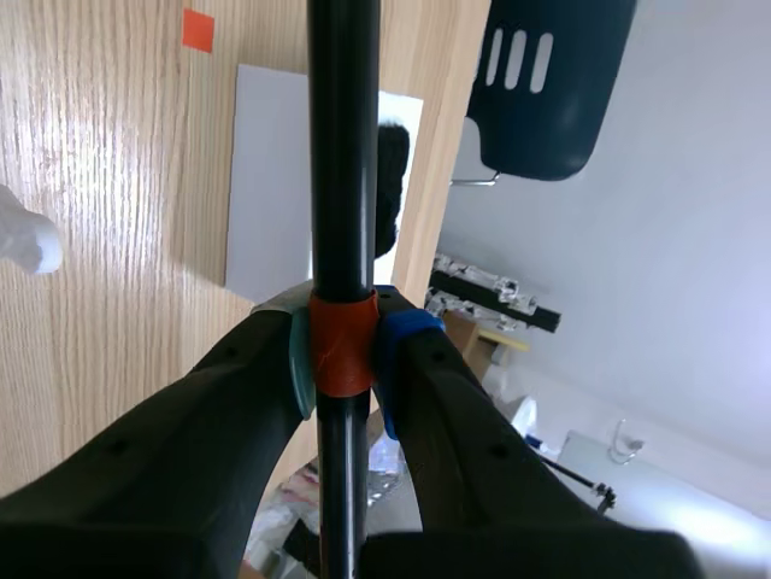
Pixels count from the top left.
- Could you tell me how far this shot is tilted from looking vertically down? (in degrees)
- 62°.
